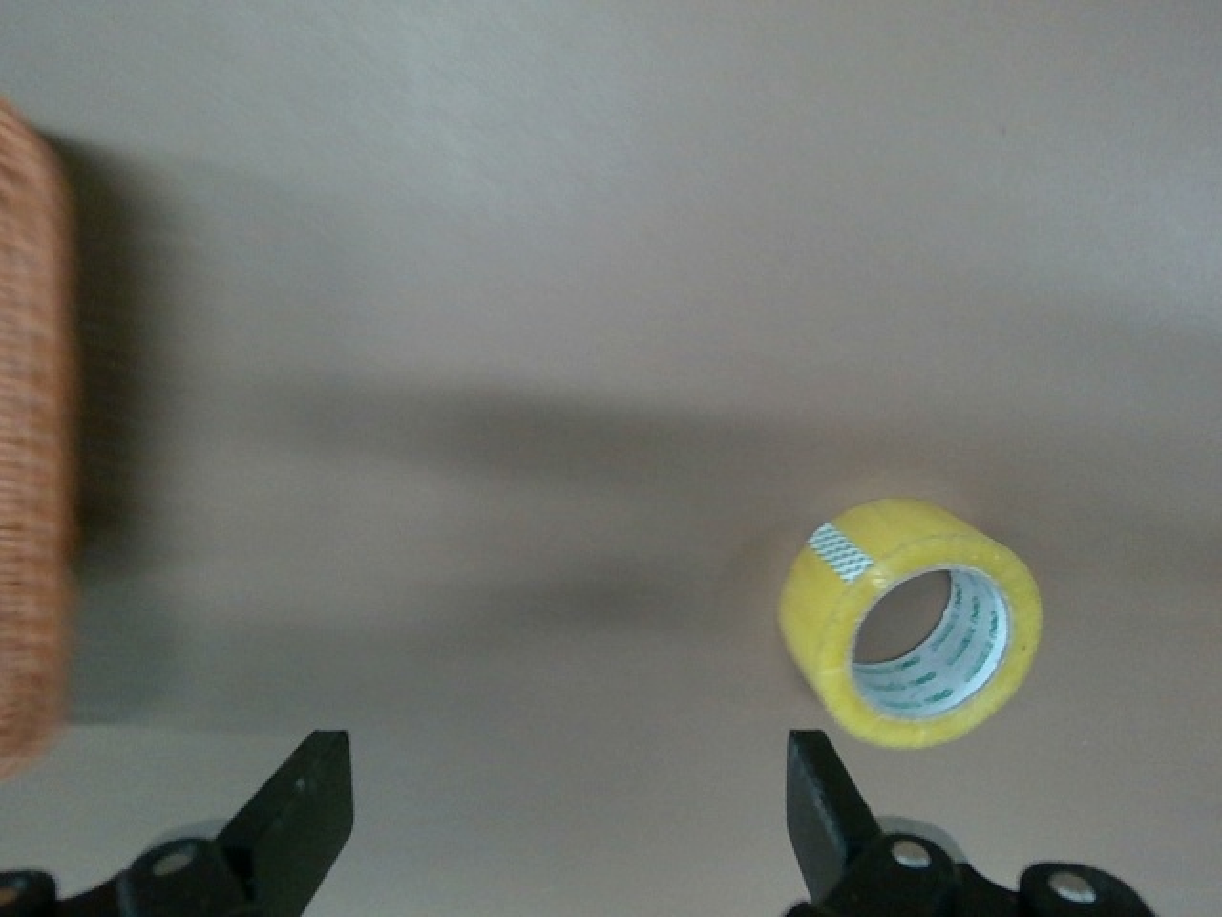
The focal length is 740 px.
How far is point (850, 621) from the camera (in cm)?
32.4
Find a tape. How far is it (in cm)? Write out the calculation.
Location: (923, 698)
Edges: (797, 560), (1012, 691)
Size in the image = √((1012 − 797)² + (691 − 560)²) = 252 px
Actual size ≈ 12.2 cm
Depth = focal length × actual size / size in the image = 740 × 12.2 / 252 = 35.8 cm
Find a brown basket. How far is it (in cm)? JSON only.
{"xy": [35, 344], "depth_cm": 22.4}
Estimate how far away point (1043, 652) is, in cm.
39.8
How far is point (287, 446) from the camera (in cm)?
30.6
